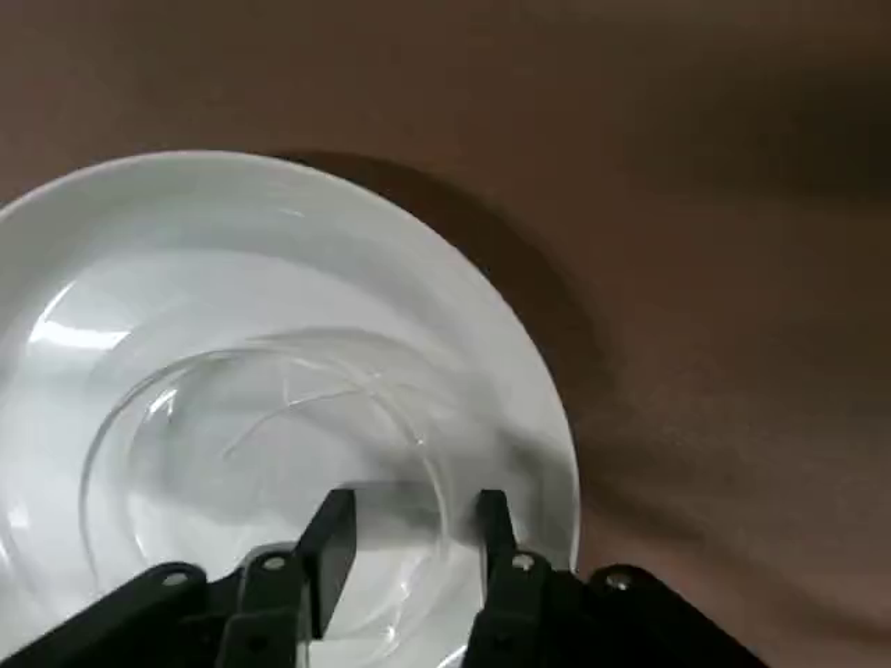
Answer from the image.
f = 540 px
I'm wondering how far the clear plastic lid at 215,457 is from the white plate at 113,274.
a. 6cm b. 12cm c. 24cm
a
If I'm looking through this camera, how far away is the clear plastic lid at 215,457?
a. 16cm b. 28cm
a
